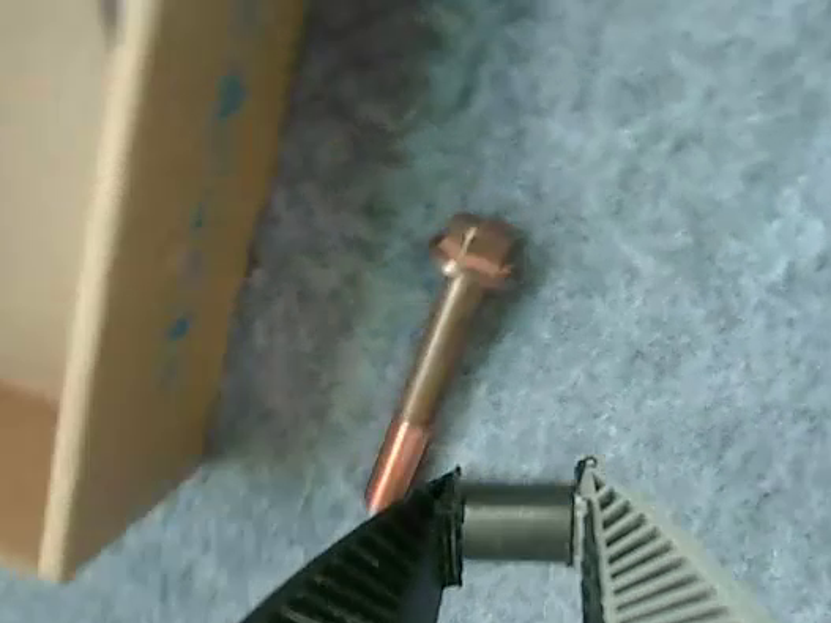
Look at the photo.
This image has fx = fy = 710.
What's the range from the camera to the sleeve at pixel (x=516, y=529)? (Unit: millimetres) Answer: 115
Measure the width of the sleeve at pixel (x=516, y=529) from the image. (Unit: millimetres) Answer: 13
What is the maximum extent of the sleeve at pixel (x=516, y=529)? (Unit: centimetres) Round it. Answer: 2
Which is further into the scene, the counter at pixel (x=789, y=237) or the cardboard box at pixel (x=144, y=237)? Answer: counter
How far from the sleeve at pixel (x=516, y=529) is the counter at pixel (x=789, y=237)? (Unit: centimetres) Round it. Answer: 8
